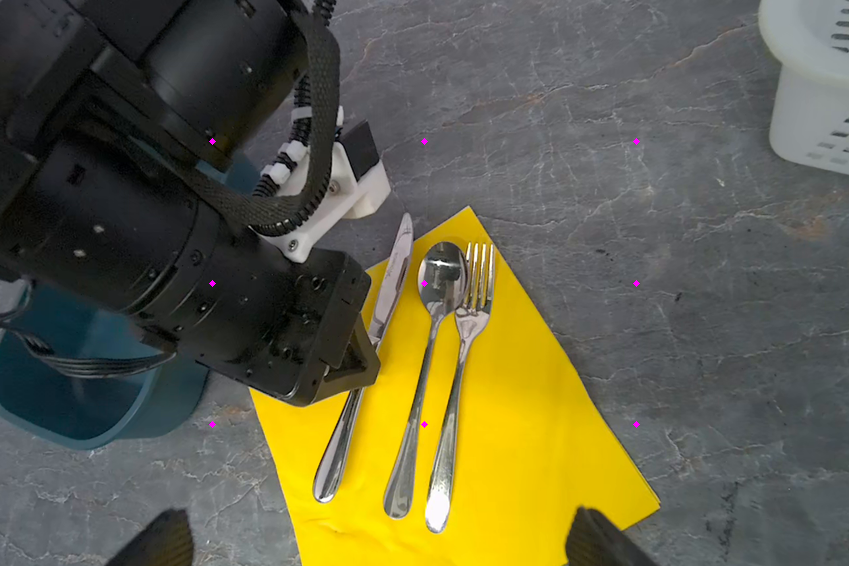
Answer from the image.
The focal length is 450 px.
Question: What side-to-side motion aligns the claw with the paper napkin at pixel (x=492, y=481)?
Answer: Right by 2.7 inches

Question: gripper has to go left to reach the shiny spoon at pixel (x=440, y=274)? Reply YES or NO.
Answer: NO

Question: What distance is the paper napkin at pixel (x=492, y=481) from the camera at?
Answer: 10.0 inches

